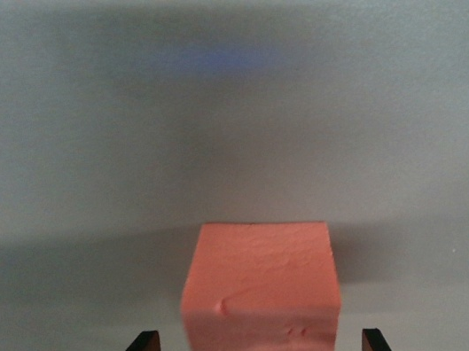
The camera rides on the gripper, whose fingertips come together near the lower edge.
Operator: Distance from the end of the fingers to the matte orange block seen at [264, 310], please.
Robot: 1.6 in in a straight line.
